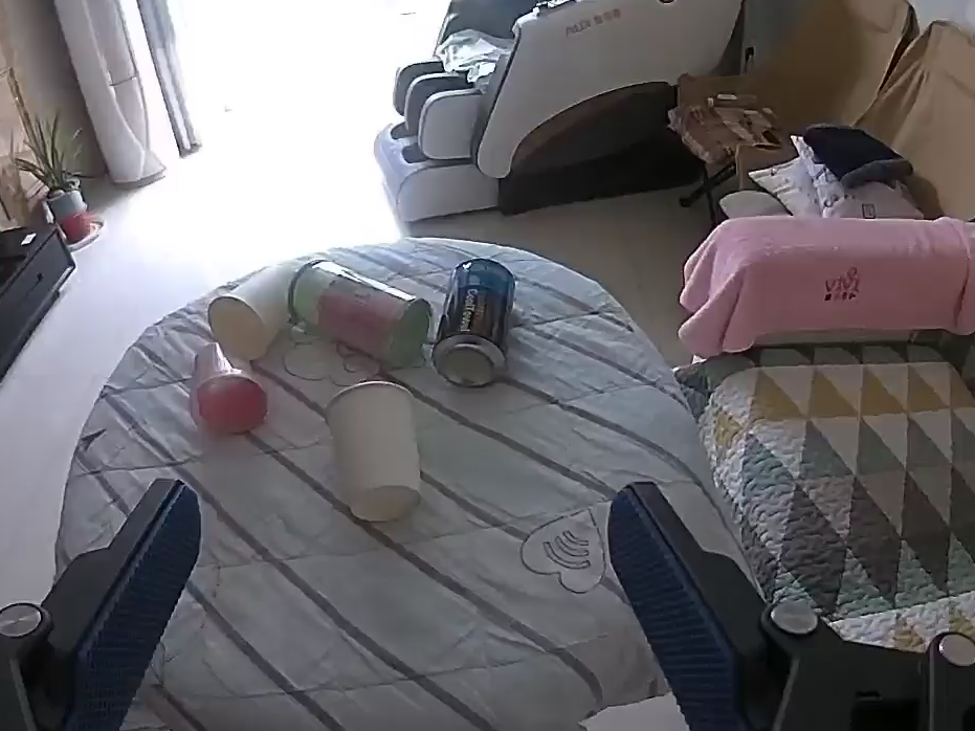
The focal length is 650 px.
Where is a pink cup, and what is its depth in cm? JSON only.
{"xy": [225, 401], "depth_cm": 54.2}
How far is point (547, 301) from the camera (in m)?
0.648
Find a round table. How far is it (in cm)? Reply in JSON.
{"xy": [330, 634], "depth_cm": 40.1}
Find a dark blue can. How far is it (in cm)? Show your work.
Location: (474, 325)
Edge pixels: (440, 318), (508, 327)
Span in the image = sqrt((508 - 440)^2 + (327 - 318)^2) = 69 px
Actual span: about 6.1 cm
Depth = focal length * actual span / span in the image = 650 * 6.1 / 69 = 57.5 cm
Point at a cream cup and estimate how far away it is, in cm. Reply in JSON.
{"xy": [245, 311], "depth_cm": 59.9}
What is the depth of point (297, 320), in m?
0.656
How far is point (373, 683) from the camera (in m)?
0.371
